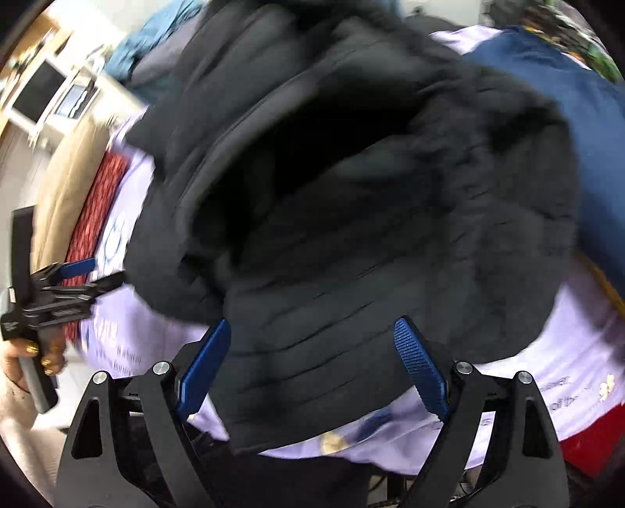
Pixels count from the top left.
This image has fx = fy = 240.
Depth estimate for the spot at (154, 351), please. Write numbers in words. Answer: Two hundred twenty-two millimetres.
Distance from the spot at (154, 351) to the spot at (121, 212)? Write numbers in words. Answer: Two hundred thirty-two millimetres.
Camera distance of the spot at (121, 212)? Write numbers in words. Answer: Two hundred ninety-five millimetres.
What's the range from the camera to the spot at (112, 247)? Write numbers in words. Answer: Two hundred eighty-one millimetres.
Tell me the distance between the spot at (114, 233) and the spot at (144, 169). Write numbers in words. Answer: One hundred fifteen millimetres.
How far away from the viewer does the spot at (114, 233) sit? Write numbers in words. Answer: Two hundred eighty-eight millimetres.
